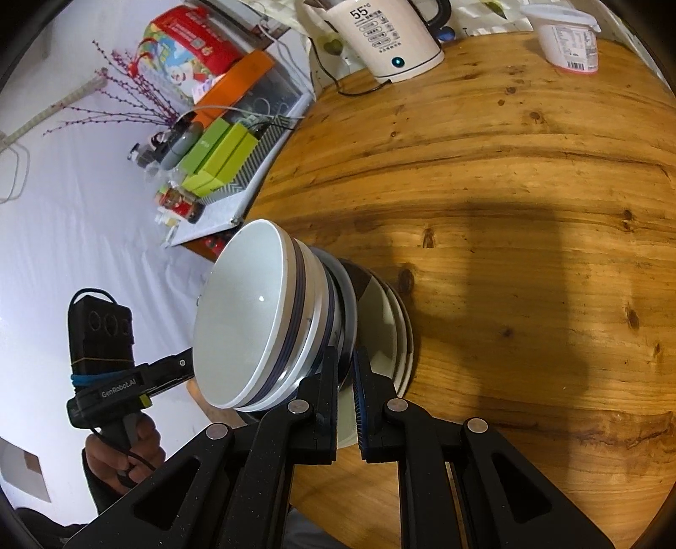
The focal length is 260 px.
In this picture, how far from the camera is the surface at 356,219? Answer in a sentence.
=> The z-distance from the camera to the surface at 356,219 is 25.4 cm.
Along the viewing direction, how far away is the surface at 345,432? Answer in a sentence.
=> The surface at 345,432 sits 14.0 cm from the camera.
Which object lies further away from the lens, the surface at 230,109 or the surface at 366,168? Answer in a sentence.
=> Of the surface at 230,109 and the surface at 366,168, the more remote from the camera is the surface at 230,109.
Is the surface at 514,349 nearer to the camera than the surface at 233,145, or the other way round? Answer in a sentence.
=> For the surface at 233,145 versus the surface at 514,349, closer to the camera is the surface at 514,349.
